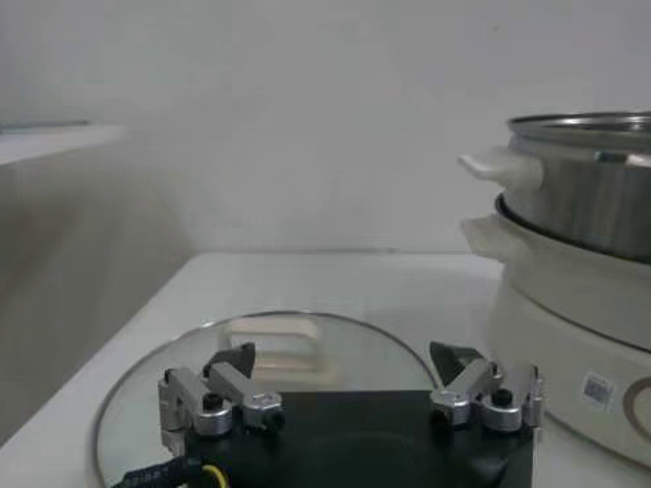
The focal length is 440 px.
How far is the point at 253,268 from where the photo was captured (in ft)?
2.17

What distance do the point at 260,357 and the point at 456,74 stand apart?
485mm

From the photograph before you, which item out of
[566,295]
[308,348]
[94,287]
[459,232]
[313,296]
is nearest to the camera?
[566,295]

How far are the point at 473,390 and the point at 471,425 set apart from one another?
0.045 ft

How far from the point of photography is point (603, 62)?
603 millimetres

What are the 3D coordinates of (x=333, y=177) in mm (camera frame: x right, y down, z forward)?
(12, -103, 679)

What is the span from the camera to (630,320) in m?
0.27

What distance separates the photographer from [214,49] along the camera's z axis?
0.63 m

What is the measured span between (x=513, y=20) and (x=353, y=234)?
0.37 metres

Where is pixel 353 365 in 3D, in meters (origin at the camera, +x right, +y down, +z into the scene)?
(0.026, 0.114, 0.412)

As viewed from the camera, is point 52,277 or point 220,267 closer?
point 220,267

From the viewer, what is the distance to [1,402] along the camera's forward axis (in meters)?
0.85

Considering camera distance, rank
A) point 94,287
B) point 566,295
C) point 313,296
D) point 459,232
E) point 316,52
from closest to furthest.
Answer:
point 566,295 < point 313,296 < point 316,52 < point 459,232 < point 94,287

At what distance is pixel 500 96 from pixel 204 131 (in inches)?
17.19

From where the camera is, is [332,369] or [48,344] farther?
[48,344]

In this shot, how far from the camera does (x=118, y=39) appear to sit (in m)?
0.63

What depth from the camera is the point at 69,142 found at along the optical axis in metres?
0.46

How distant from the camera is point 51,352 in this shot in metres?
0.80

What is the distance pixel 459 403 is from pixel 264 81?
583 mm

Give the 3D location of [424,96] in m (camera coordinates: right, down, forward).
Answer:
(0.142, -0.212, 0.634)

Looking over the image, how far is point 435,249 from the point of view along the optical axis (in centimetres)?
70.7

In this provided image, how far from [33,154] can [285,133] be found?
34.6 cm

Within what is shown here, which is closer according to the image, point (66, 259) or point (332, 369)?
point (332, 369)
